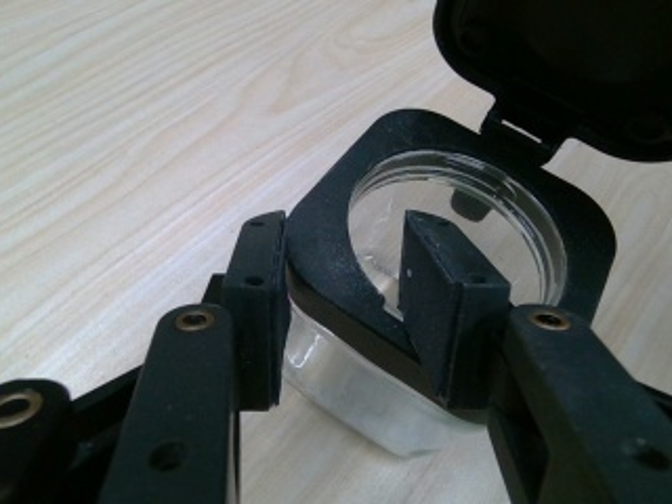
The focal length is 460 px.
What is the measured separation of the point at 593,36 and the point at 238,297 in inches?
4.31

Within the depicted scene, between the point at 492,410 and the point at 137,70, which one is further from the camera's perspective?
the point at 137,70

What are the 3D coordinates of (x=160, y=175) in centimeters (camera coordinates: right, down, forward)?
(-8.3, -3.6, 21.2)

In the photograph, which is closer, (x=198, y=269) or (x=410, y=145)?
(x=410, y=145)

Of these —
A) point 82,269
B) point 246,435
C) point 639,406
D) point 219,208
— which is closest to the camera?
point 639,406

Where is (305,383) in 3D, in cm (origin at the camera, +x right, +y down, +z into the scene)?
(-1.1, 4.8, 16.6)

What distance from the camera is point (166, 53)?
0.845 feet

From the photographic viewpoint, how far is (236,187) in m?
0.215

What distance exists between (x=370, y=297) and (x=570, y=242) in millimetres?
60

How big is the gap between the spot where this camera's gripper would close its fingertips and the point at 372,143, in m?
0.034

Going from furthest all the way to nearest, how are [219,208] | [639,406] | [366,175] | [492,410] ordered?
[219,208] > [366,175] > [492,410] > [639,406]

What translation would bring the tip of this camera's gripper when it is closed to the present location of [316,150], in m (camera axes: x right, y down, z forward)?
(-0.015, -0.055, 0.124)

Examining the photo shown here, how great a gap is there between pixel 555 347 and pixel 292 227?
0.058 m

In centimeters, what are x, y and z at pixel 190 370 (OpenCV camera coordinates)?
(-2.0, 1.6, 6.2)

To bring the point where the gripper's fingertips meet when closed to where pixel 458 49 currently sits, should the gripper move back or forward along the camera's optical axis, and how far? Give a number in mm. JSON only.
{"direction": "forward", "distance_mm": 26}

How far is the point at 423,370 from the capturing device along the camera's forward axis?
0.096m

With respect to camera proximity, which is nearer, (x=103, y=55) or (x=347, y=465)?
(x=347, y=465)

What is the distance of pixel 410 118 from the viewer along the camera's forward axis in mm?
132

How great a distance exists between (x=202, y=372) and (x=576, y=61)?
0.402 ft

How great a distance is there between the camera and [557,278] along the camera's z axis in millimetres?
119

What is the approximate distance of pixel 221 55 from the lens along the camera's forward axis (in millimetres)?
264

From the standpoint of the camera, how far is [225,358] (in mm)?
65

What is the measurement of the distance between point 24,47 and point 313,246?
9.75 inches

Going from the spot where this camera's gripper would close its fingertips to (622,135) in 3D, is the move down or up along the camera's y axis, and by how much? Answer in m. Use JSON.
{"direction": "up", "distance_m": 0.035}

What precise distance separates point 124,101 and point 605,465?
0.828 ft

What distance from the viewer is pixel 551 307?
0.256 ft

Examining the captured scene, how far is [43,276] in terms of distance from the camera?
0.177 meters
